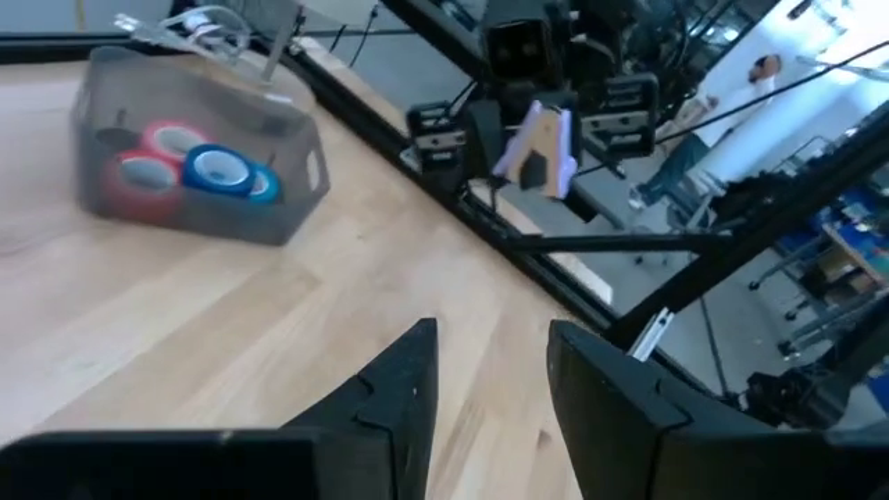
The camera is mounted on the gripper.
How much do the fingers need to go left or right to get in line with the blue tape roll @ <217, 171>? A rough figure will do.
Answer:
About 22 centimetres left.
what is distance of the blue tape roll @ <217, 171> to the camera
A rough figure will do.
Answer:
Somewhere near 40 centimetres.
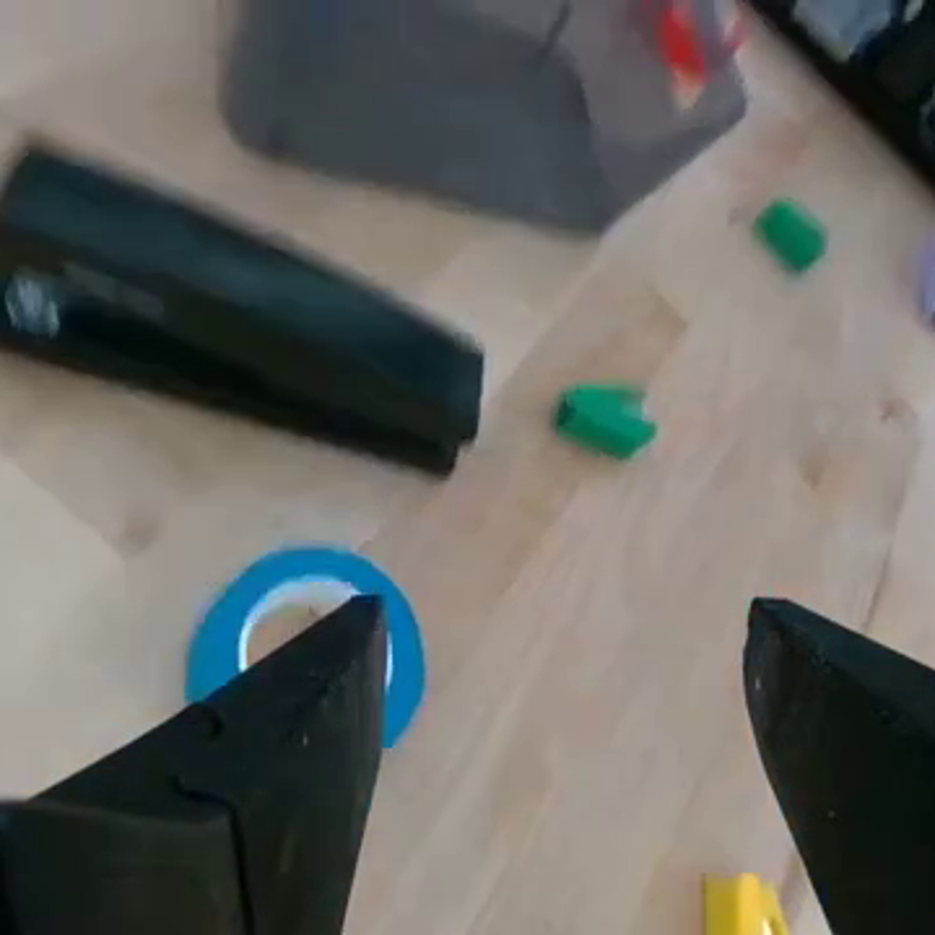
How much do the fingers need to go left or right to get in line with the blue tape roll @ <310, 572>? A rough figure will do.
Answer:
About 6 centimetres left.
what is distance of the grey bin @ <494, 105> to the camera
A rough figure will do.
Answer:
Somewhere near 31 centimetres.
